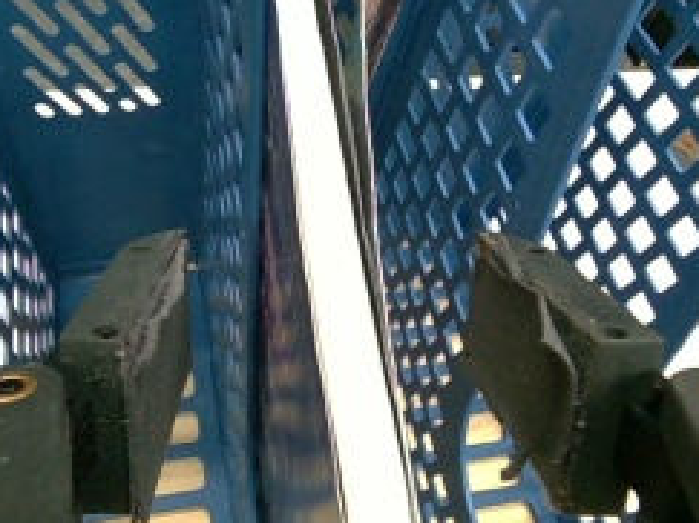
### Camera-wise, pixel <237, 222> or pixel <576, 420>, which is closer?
Pixel <576, 420>

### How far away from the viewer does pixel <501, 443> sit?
13.8 in

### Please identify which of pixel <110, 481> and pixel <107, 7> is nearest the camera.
Pixel <110, 481>

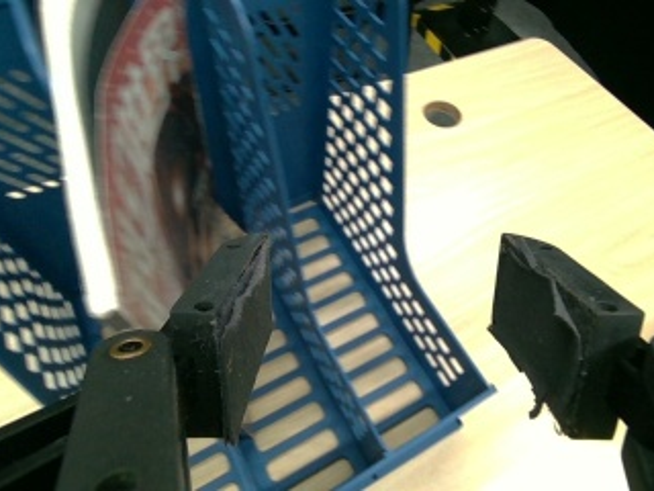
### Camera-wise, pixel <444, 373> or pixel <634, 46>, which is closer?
Pixel <444, 373>

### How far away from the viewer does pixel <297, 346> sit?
15.6 in

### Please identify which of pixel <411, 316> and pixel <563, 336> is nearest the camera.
Pixel <563, 336>

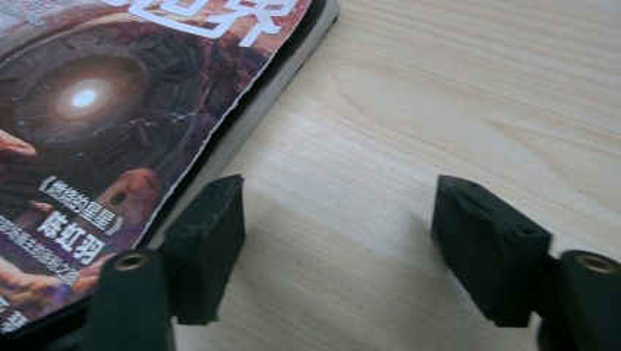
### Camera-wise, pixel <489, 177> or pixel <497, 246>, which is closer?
Pixel <497, 246>

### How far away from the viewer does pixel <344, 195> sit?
4.5 in

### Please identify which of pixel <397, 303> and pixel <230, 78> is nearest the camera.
Pixel <397, 303>

